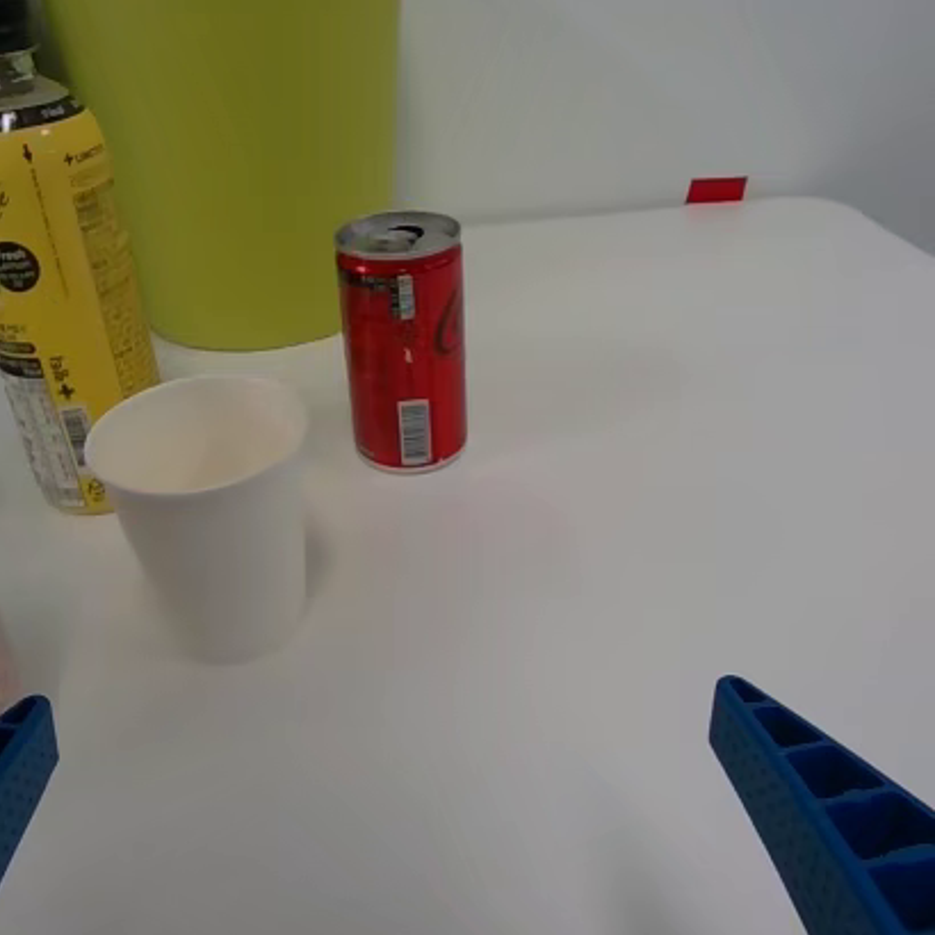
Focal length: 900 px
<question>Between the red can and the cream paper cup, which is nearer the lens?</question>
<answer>The cream paper cup.</answer>
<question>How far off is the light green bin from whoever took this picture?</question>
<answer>435 millimeters.</answer>
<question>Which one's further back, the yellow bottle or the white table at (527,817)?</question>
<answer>The yellow bottle.</answer>
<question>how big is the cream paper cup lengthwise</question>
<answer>97 millimeters.</answer>
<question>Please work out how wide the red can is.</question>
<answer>49 millimeters.</answer>
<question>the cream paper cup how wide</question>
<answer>61 millimeters.</answer>
